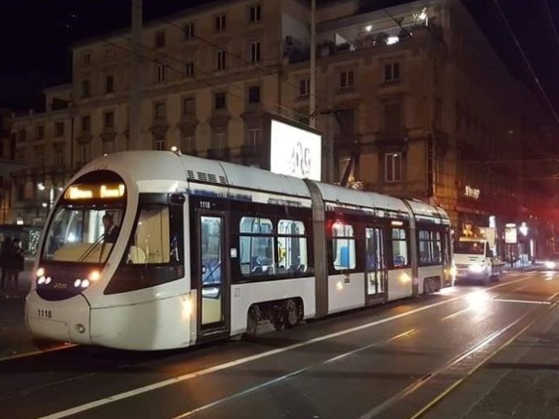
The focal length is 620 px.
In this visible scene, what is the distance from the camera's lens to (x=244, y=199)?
1115 centimetres

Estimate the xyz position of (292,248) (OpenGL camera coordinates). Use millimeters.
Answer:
(268, -779, -12631)

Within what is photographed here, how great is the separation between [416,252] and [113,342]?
40.5 feet

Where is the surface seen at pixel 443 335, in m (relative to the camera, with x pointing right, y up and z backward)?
(3.25, -2.50, -12.36)

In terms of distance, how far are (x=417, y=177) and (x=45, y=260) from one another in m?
35.3

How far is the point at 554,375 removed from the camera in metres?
8.67

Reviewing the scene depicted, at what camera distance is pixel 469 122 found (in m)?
48.7

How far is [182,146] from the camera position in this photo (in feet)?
174

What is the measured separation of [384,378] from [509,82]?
59.2 meters

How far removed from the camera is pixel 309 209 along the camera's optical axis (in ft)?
43.5

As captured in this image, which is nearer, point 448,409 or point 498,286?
point 448,409

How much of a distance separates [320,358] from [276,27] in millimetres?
41914

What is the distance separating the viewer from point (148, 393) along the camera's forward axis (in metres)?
7.41

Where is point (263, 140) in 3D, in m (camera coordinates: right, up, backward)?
(-0.54, 2.39, -21.61)

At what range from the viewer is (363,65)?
44.6 meters

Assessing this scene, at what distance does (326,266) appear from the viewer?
45.0 ft

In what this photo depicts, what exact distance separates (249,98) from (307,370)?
138 ft

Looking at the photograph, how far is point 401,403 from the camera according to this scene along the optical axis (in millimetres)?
7164

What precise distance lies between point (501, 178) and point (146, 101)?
33.1 metres

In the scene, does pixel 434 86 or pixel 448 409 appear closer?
pixel 448 409

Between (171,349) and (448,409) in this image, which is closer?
(448,409)

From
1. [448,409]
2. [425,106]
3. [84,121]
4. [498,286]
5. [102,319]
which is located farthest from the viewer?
[84,121]

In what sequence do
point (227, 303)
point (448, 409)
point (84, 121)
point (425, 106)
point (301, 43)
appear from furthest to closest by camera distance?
point (84, 121)
point (301, 43)
point (425, 106)
point (227, 303)
point (448, 409)
